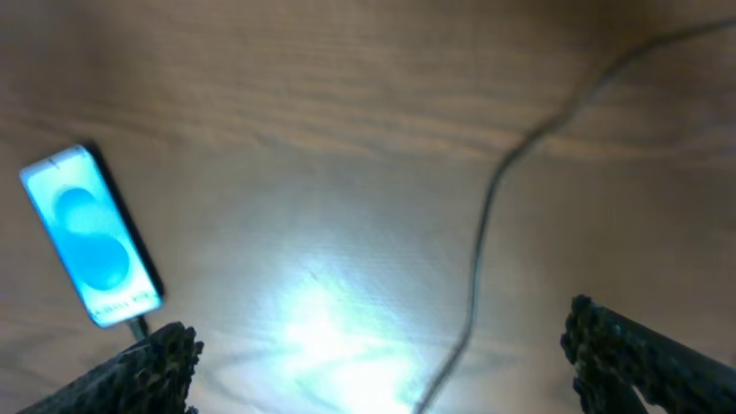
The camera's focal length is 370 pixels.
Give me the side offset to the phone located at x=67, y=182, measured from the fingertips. About 10.5 in to the left, I think.
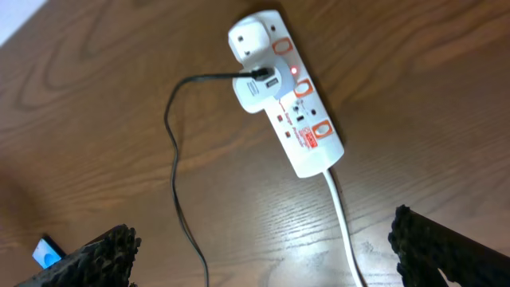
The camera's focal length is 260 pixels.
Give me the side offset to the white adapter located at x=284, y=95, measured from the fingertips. About 1.3 in to the right, I think.
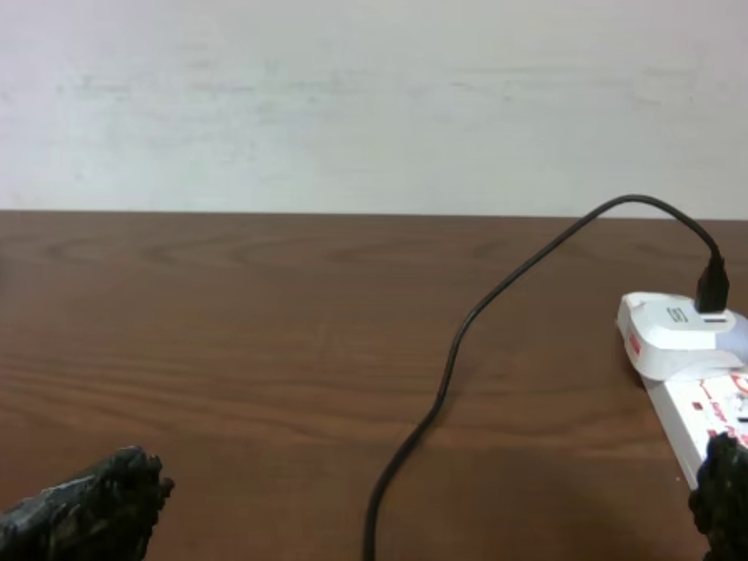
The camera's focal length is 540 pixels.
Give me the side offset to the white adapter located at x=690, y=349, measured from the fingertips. About 6.3 in to the right, I think.
